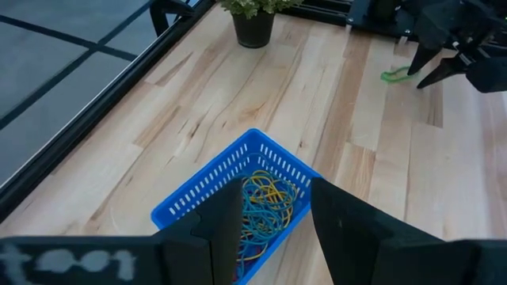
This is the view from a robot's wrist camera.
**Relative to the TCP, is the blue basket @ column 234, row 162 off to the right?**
No

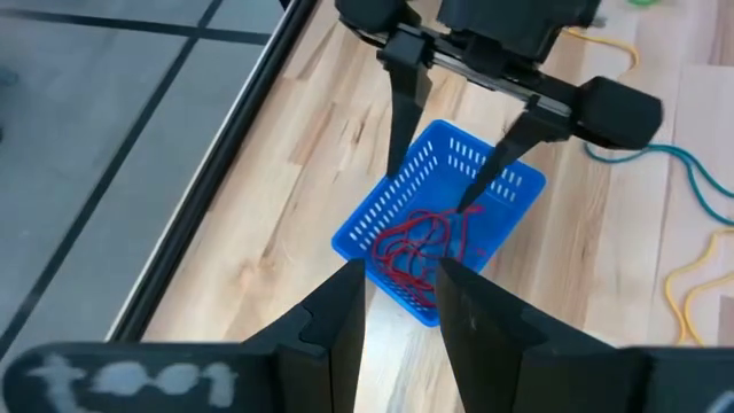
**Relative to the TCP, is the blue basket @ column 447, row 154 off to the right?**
Yes

